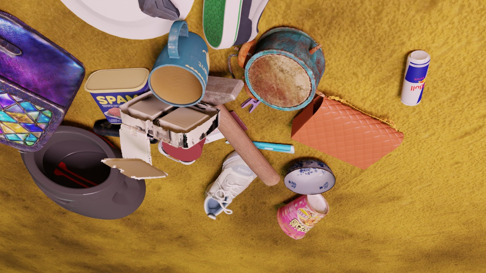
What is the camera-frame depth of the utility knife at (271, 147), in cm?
75.7
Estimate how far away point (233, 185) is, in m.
0.786
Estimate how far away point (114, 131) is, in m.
0.711
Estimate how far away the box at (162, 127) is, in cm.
54.8
